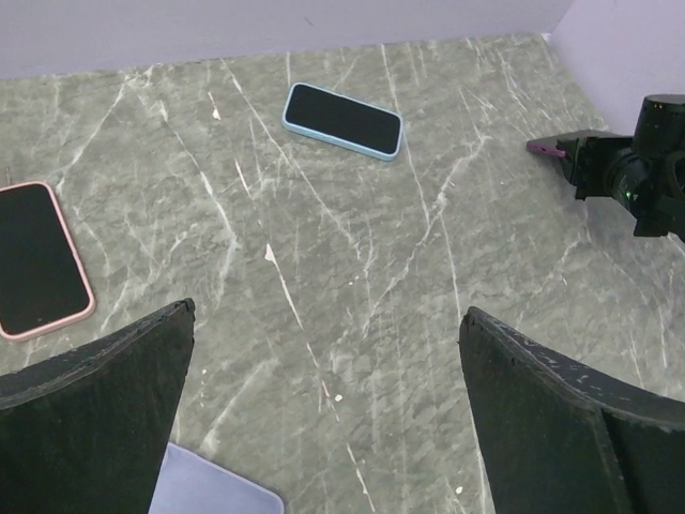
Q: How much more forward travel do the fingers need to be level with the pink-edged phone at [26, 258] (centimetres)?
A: 17.8 cm.
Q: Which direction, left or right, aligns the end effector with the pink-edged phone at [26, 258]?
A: Left.
